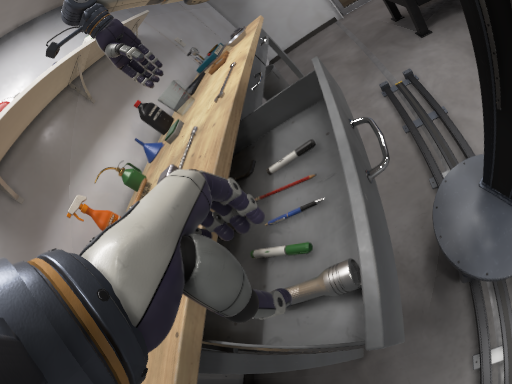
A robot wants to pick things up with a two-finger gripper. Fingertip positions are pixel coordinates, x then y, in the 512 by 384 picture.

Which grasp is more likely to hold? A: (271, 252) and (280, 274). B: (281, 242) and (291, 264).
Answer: B

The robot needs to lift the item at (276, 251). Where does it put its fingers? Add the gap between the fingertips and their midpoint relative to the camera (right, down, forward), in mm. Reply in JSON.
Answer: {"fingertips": [[279, 262], [282, 243]], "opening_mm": 37, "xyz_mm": [46, 112, 427]}

